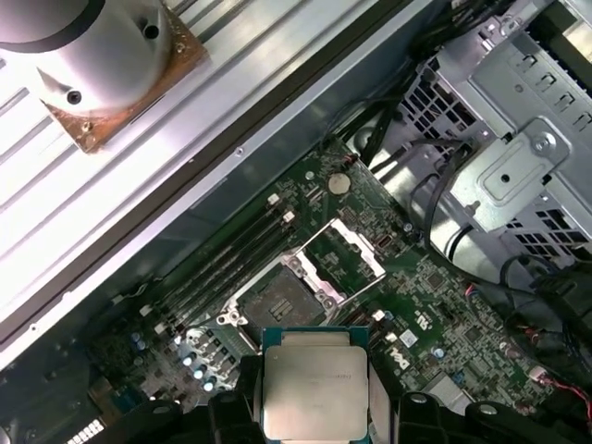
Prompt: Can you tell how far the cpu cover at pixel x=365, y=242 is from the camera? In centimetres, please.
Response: about 28.3 cm

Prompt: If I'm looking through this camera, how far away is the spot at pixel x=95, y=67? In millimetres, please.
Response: about 301 mm

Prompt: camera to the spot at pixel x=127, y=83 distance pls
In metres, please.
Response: about 0.331 m

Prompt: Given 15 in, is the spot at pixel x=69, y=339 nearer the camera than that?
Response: yes

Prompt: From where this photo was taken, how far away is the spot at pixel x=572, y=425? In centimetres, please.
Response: about 28.9 cm

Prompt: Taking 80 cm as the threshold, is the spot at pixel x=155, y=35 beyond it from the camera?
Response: no

